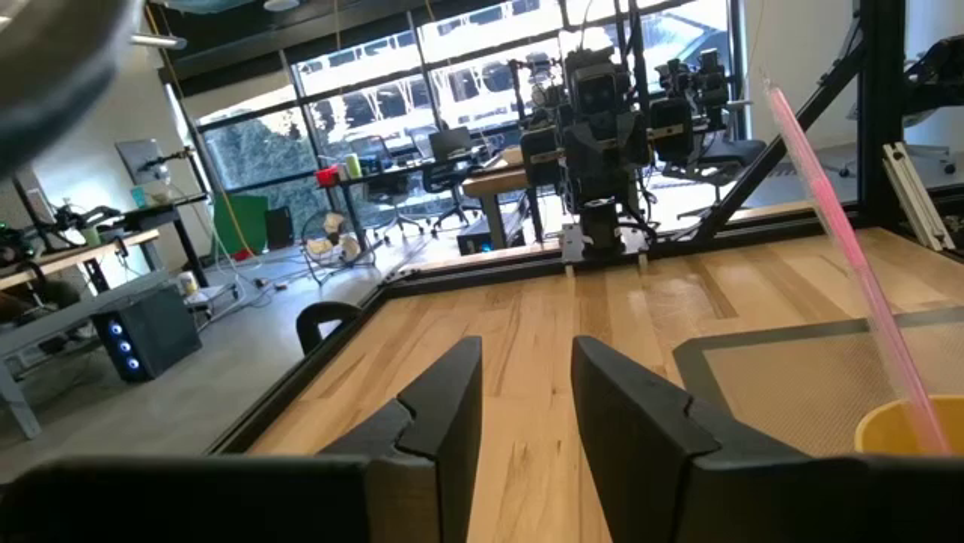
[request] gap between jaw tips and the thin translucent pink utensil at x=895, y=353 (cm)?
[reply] Distance is 16.5 cm.
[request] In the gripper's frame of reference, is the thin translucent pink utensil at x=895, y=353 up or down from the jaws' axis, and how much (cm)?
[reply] Move the gripper 3.6 cm down.
